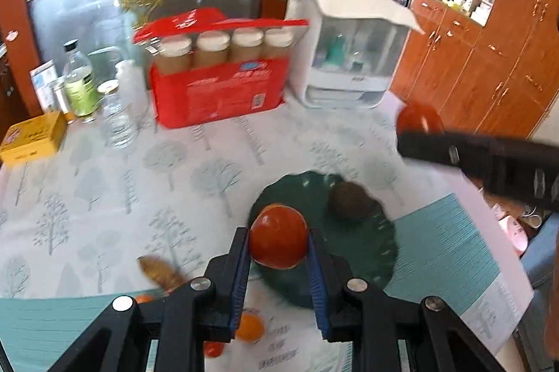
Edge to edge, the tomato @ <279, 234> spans 3 centimeters.
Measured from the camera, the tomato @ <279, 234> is 11 centimeters away.
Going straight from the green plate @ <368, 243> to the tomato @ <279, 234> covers 33 centimeters.
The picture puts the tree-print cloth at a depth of 34 centimeters.
